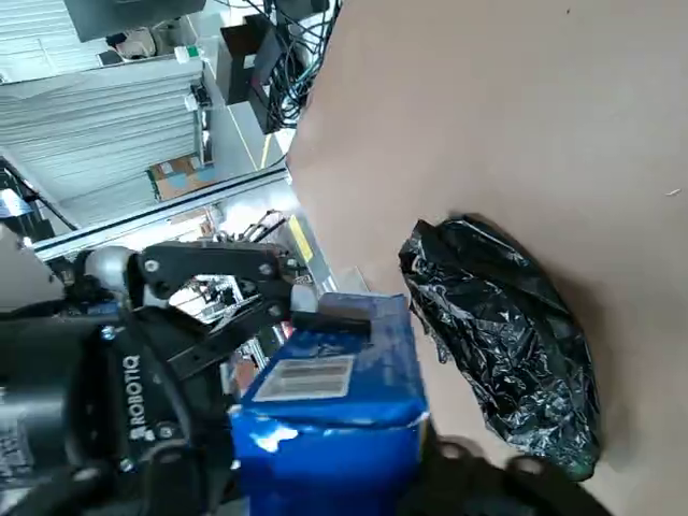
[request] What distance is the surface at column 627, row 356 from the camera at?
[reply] 469 mm
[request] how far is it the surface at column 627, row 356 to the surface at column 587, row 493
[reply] 471 mm
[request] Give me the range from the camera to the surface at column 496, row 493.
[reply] 95 mm
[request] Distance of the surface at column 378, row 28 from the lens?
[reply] 649 mm
